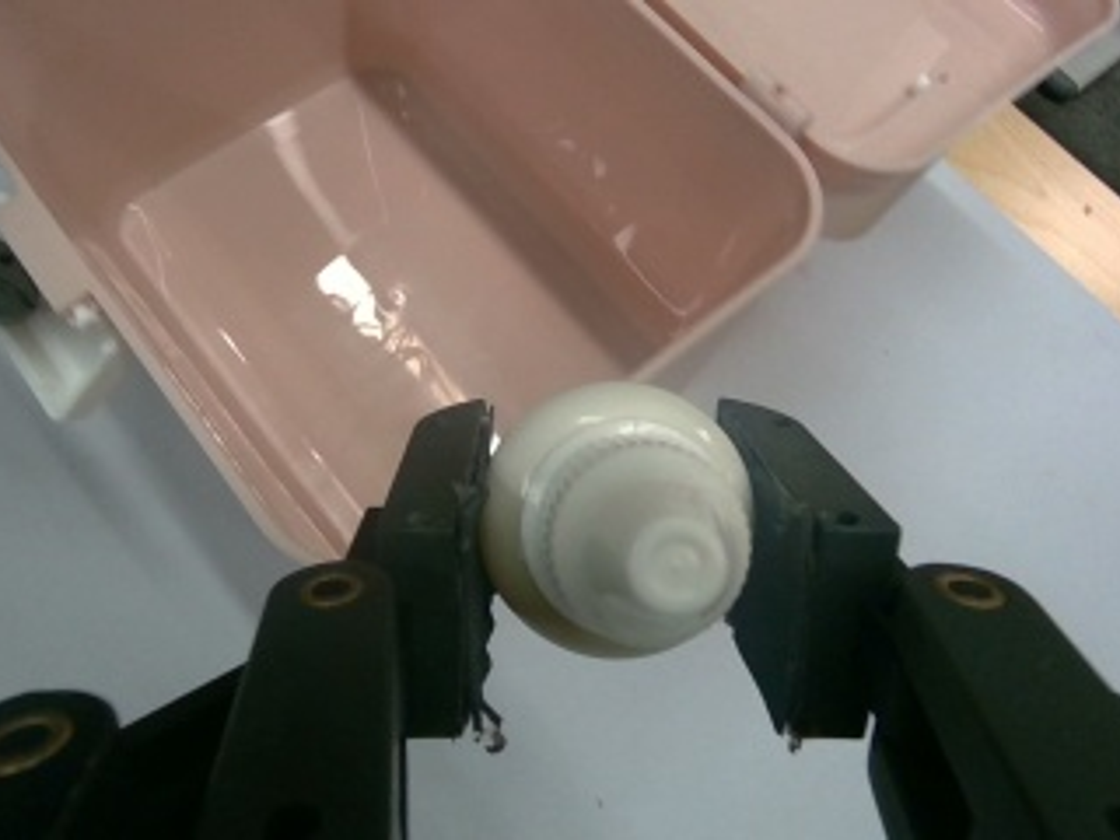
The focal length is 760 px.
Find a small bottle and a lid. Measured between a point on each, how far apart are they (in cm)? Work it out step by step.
Small bottle: pixel (617, 484), depth: about 7.7 cm
Lid: pixel (876, 75), depth: about 25.0 cm
Difference across the image: about 15.9 cm
Depth difference = 25.0 - 7.7 = 17.3 cm
Straight-line distance = sqrt(difference across the image^2 + depth difference^2) = sqrt(15.9^2 + 17.3^2) = 23.5 cm
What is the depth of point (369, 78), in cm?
34.0
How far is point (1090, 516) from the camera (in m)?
0.305
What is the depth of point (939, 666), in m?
0.061
